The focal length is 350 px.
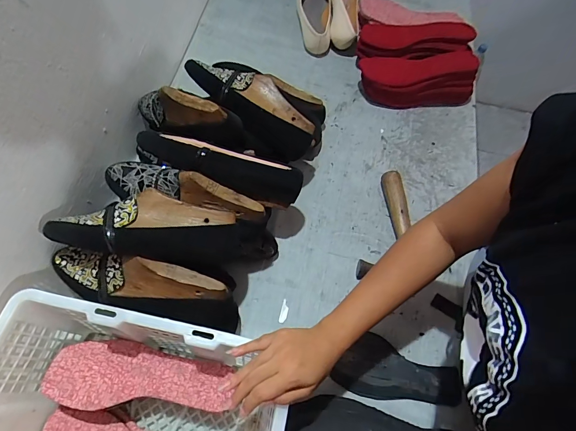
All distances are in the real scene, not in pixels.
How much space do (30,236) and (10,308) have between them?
98 millimetres

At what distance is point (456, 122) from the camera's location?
758 mm

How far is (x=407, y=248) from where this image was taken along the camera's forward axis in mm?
418

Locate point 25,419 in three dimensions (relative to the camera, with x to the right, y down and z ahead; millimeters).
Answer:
(-339, 264, 450)

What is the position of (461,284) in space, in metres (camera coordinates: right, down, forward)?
(0.300, 0.119, 0.602)

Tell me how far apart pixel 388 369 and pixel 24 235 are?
545mm

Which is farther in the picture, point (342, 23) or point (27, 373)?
point (342, 23)

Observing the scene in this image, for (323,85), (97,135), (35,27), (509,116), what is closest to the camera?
(35,27)

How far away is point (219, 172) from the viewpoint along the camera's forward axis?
1.673 ft

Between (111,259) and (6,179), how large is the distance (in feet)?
0.48

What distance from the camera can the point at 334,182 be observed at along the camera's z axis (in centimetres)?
69.3

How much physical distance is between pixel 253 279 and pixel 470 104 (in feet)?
2.00

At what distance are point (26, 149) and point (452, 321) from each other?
26.12 inches

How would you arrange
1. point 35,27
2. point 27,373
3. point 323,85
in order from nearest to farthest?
1. point 35,27
2. point 27,373
3. point 323,85

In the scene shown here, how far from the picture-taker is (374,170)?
2.297ft

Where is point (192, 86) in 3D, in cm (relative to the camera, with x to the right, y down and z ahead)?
(-16.4, -22.2, 59.8)

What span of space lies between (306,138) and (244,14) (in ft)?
1.49

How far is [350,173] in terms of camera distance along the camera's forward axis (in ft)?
2.30

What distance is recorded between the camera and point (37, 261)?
47.5 centimetres

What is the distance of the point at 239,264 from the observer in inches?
23.54

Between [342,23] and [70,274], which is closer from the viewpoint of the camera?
[70,274]

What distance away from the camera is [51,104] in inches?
17.58

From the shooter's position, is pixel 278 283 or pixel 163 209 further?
pixel 278 283
